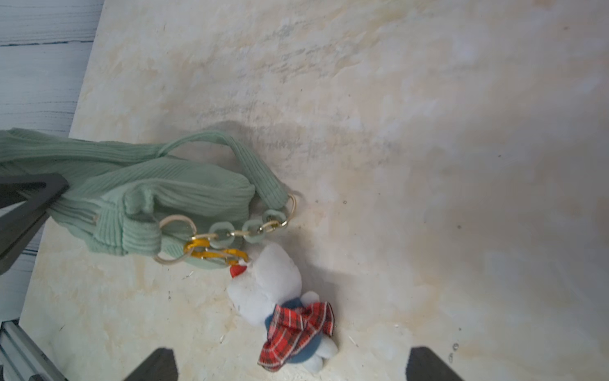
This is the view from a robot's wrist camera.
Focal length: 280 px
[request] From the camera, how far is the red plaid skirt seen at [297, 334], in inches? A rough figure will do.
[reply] I'd estimate 7 inches.
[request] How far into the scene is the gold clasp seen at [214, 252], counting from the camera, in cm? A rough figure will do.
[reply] It's about 21 centimeters away.
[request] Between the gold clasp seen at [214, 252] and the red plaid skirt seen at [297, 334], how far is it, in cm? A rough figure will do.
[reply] That's roughly 9 centimeters.
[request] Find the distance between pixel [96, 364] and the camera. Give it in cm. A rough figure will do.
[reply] Approximately 35 centimeters.
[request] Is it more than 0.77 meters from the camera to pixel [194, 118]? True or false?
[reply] false
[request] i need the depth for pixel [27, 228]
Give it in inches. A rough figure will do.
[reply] Looks like 8 inches.
